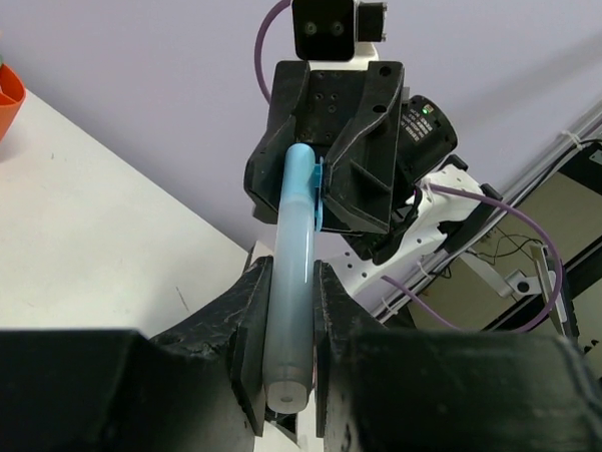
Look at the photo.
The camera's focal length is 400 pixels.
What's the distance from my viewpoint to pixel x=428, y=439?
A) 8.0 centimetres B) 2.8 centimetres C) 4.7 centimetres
B
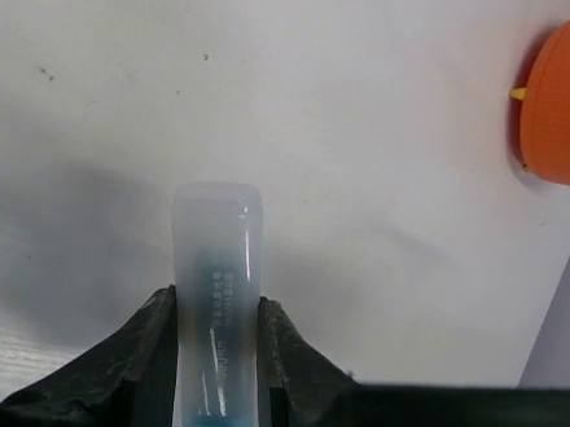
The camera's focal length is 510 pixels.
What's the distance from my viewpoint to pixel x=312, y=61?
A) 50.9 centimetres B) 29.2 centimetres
B
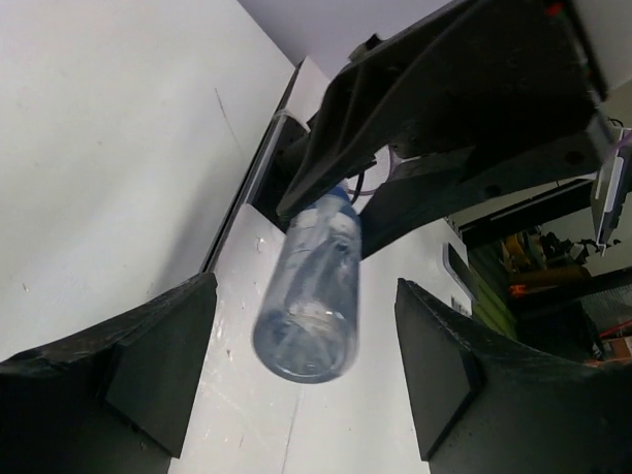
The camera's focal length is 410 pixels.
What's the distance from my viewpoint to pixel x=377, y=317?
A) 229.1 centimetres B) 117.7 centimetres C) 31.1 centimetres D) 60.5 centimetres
D
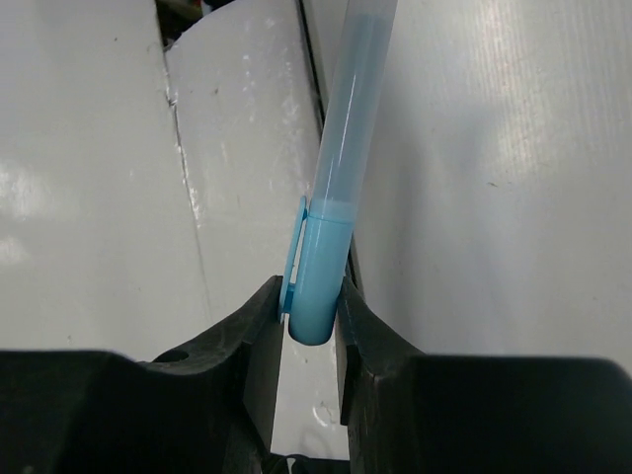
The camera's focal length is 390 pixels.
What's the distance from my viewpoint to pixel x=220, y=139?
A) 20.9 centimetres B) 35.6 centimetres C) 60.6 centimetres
B
